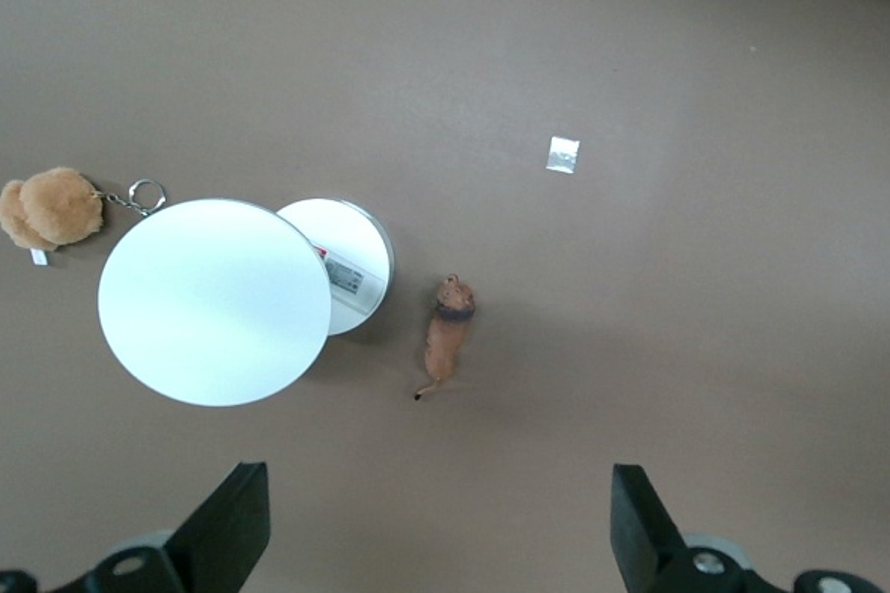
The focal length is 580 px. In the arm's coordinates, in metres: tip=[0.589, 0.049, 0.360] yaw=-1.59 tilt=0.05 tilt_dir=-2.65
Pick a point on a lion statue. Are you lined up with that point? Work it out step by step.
Lion statue: pixel (450, 337)
Where the gripper would land: (456, 271)
Gap right in the image: about -0.007 m
Gap up in the image: about -0.059 m
Image right, in the arm's axes = (cos(yaw), sin(yaw)) = (cos(-1.59), sin(-1.59)) = (-0.019, -1.000)
Image up, in the arm's axes = (-sin(yaw), cos(yaw)) = (1.000, -0.019)
Move = gap right * image right + gap up * image up = -0.007 * (-0.019, -1.000) + (-0.059) * (1.000, -0.019) = (-0.059, 0.008) m
Goal = tip + move = (0.589, 0.049) + (-0.059, 0.008) = (0.530, 0.057) m
Length of the move = sqrt((-0.059)^2 + 0.008^2) = 0.060 m
Lined up (within 0.02 m)? 0.060 >= 0.02, so no
